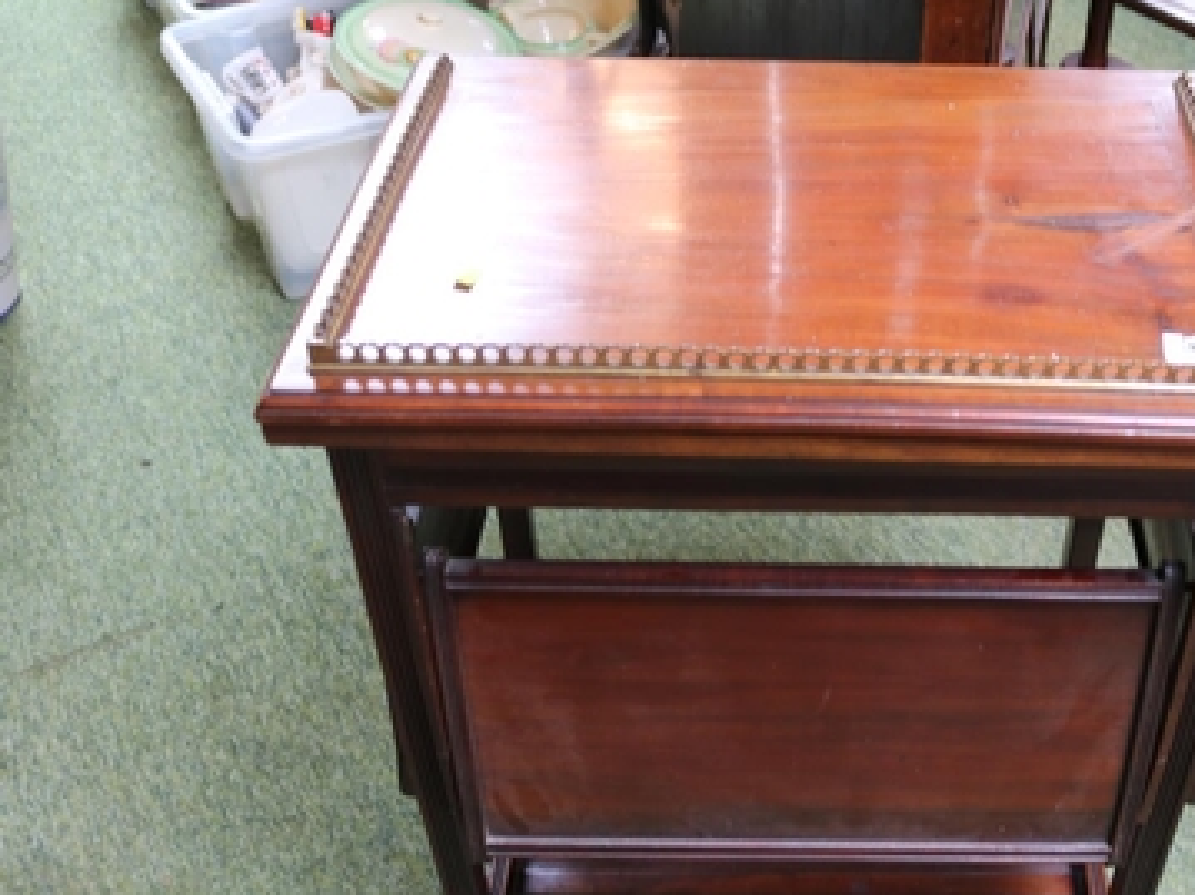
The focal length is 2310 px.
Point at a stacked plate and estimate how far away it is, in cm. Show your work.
Location: (407, 41)
Endpoints: (331, 58), (504, 24)
Size in pixels = sqrt((504 - 331)^2 + (58 - 24)^2) = 176 px
True size: about 17.3 cm
Distance = focal length * true size / size in pixels = 2310 * 17.3 / 176 = 227.1 cm
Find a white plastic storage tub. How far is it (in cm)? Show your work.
Location: (281, 161)
Endpoints: (231, 8), (317, 274)
Size in pixels = sqrt((317 - 231)^2 + (274 - 8)^2) = 280 px
True size: about 26.7 cm
Distance = focal length * true size / size in pixels = 2310 * 26.7 / 280 = 220.3 cm
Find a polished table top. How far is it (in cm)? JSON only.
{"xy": [810, 261], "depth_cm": 140.2}
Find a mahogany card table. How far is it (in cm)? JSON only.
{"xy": [807, 397], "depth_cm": 132.0}
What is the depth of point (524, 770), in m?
1.485
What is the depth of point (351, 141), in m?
2.160
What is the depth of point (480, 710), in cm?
145.5
